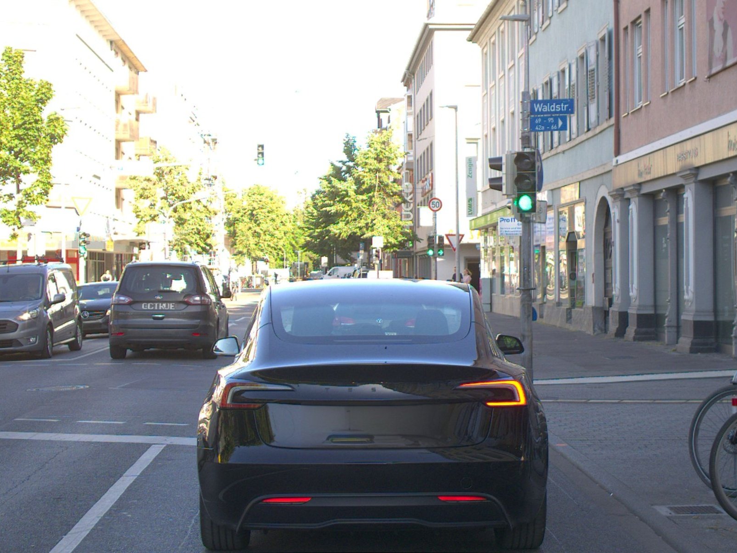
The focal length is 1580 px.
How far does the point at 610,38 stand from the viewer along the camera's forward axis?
37957 millimetres

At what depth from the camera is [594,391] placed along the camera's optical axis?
1986cm

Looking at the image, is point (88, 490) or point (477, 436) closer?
point (477, 436)

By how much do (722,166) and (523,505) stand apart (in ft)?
67.0

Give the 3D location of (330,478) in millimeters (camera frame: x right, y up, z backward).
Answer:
(-181, -946, -7441)

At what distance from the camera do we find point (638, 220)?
34352 mm

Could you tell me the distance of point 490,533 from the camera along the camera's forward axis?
24.5 ft

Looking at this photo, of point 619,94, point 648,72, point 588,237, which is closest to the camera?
point 648,72

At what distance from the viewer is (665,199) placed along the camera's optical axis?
32.6 m

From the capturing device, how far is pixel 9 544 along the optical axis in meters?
8.75

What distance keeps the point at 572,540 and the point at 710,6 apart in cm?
2082

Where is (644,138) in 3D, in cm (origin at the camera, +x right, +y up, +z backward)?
(589, 291, -3369)

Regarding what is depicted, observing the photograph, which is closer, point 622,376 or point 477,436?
point 477,436

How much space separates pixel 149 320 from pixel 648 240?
1150cm

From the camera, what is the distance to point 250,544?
7.70 m

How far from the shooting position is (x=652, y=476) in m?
11.5

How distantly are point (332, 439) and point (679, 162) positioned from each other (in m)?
23.4

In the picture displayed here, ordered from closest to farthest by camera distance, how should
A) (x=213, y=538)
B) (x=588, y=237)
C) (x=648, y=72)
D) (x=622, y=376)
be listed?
(x=213, y=538), (x=622, y=376), (x=648, y=72), (x=588, y=237)

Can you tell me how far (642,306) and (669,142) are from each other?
15.5 ft

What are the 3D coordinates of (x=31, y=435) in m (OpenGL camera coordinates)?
(-3.05, -1.43, -14.27)

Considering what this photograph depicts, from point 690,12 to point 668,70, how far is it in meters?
1.74

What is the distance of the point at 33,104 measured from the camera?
48.4 m

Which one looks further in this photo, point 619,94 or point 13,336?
point 619,94
